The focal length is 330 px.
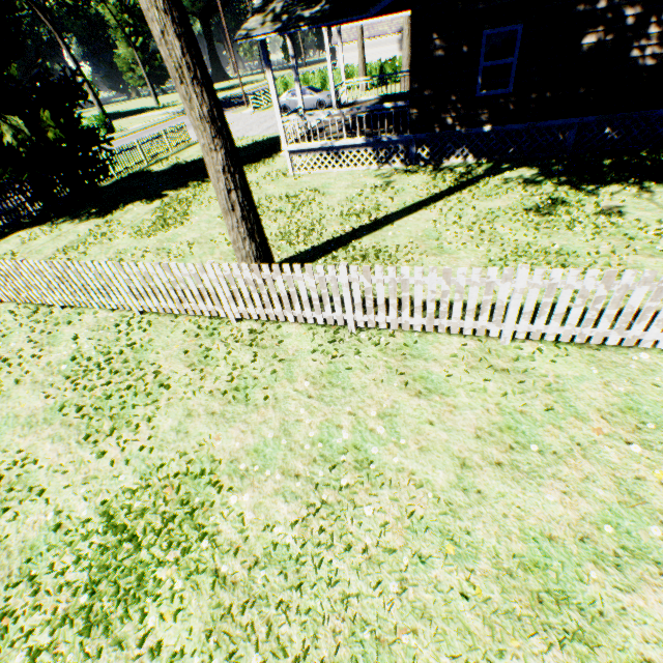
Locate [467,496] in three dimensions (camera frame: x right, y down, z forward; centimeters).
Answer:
(152, 185, 371)

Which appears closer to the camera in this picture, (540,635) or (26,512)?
(540,635)

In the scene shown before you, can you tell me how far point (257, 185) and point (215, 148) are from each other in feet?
26.7

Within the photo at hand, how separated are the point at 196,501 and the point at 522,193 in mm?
10660

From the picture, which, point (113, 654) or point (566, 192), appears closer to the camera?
point (113, 654)

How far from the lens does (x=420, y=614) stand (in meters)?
3.03

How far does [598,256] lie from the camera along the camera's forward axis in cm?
657

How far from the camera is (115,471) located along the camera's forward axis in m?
4.62

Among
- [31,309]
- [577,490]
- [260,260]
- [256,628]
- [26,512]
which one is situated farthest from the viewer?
[31,309]

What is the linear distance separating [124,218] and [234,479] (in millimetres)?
12877

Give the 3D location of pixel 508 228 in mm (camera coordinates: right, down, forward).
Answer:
(4262, -2487, 8000)

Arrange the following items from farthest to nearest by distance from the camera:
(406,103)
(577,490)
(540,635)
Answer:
1. (406,103)
2. (577,490)
3. (540,635)

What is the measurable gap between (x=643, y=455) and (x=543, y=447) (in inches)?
40.0

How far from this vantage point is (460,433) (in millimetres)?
4281

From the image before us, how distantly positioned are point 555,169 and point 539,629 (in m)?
11.8

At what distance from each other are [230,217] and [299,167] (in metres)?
8.46

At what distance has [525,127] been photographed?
429 inches

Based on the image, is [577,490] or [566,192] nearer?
[577,490]

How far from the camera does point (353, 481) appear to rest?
159 inches

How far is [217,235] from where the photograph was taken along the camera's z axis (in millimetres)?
10359

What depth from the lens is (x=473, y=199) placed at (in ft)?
31.2

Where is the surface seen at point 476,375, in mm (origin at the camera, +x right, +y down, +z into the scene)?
(2146, 654, 4922)

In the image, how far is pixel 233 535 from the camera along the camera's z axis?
378cm
